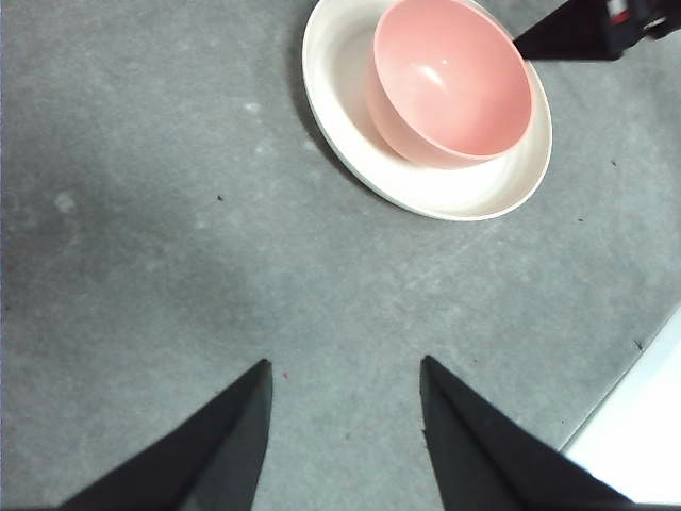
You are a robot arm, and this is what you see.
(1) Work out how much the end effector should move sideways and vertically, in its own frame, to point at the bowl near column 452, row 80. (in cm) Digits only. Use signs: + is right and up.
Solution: [+7.9, +6.7]
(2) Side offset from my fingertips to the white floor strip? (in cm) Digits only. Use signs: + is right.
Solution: +21.5
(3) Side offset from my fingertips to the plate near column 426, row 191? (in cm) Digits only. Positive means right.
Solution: +5.4
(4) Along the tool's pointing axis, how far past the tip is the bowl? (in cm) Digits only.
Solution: 29.1
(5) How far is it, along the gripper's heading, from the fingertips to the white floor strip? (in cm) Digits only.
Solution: 18.4
